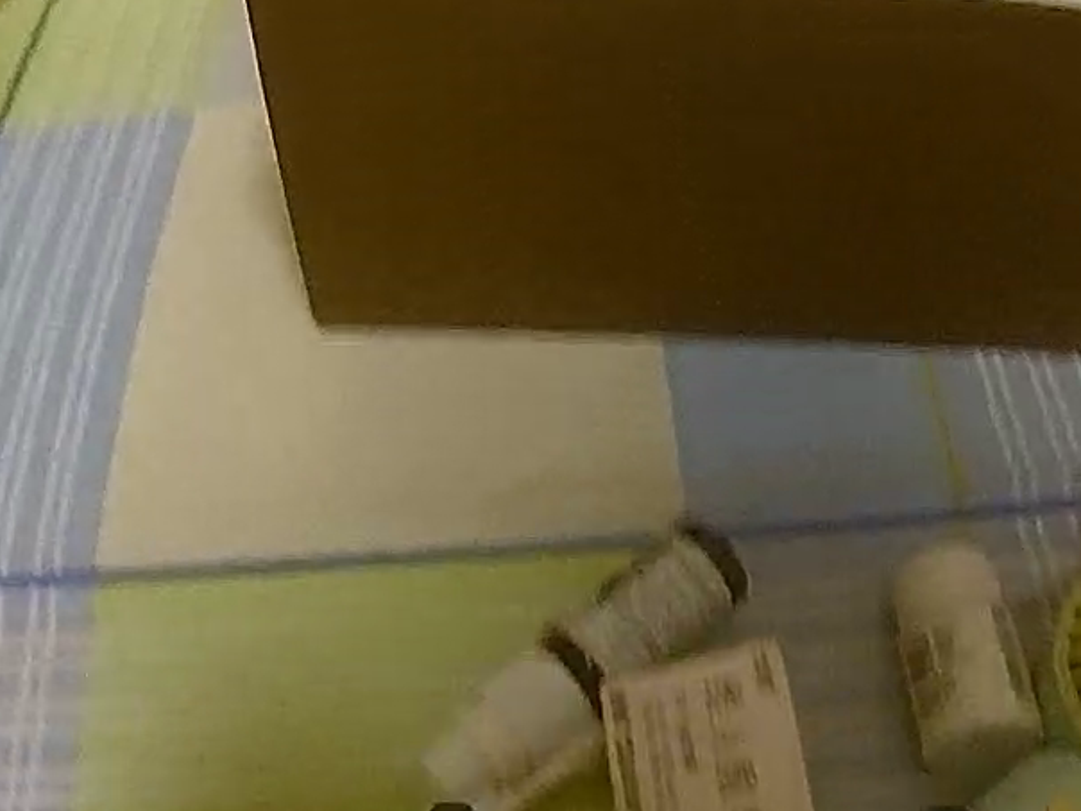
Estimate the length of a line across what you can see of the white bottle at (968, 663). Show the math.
Physical span ~ 2.7 cm
Endpoints: (903, 683), (1020, 648)
Span in the image = sqrt((1020 - 903)**2 + (683 - 648)**2) = 122 px
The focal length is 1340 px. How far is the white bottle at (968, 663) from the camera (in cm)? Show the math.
Distance = focal length * physical span / span in the image = 1340 * 2.7 / 122 = 29.7 cm
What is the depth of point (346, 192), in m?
0.30
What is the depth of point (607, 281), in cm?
33.6
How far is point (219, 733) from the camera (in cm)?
28.6
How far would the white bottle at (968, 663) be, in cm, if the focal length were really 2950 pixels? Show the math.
Distance = focal length * physical span / span in the image = 2950 * 2.7 / 122 = 65.3 cm
